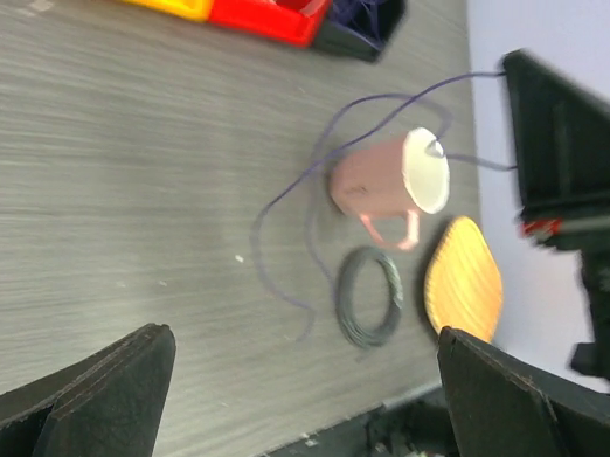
From the image, the width of the pink mug at (396, 178) is estimated at 0.114 metres.
Straight-line distance, the pink mug at (396, 178) to the red bin at (292, 22): 0.178 metres.
